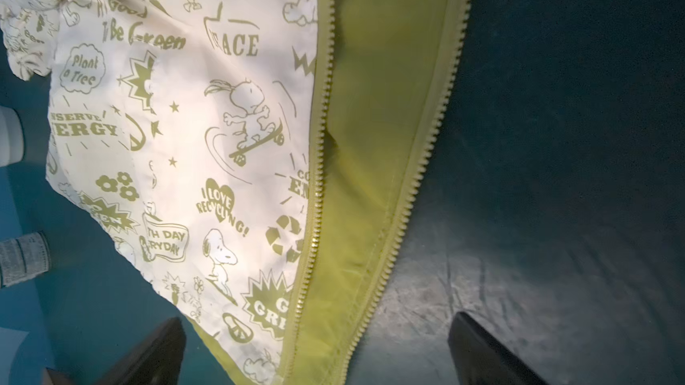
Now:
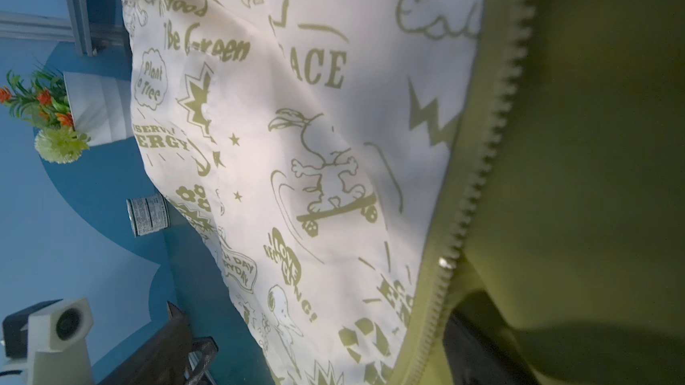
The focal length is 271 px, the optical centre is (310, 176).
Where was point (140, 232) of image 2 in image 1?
[8, 281]
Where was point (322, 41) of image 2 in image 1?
[243, 29]
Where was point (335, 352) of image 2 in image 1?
[264, 256]
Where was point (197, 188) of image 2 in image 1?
[121, 175]
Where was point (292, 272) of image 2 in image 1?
[226, 205]
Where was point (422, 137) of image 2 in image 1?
[301, 72]
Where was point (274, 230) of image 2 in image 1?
[208, 181]
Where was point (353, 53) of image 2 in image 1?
[262, 35]
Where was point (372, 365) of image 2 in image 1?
[290, 249]
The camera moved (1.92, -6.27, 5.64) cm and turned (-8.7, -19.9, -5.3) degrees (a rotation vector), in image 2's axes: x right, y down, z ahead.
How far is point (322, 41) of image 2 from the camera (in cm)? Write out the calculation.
Match in image 1: (243, 29)
Lens distortion: small, but non-square pixels can throw off triangulation
Estimated depth ≈ 9.1 cm
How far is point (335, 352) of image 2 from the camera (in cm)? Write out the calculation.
Match in image 1: (264, 256)
Lens distortion: small, but non-square pixels can throw off triangulation
Estimated depth ≈ 14.0 cm
